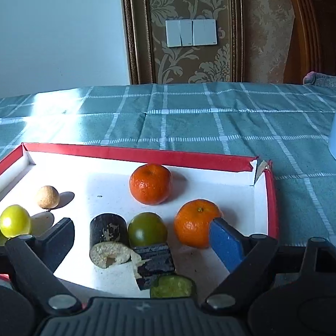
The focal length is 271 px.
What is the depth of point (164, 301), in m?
0.057
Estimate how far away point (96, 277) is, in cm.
21.1
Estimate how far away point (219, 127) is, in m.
0.417
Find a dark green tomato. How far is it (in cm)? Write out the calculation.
Position in the image: (147, 228)
Edge pixels: (128, 232), (165, 225)
Size in the image = sqrt((165 - 128)^2 + (232 - 225)^2) = 38 px
Real size ≈ 3.1 cm
Distance from the camera = focal length * real size / size in the image = 271 * 3.1 / 38 = 22.1 cm
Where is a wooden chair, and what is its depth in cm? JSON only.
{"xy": [315, 32], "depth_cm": 78.3}
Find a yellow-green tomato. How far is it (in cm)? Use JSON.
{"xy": [15, 221], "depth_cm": 23.4}
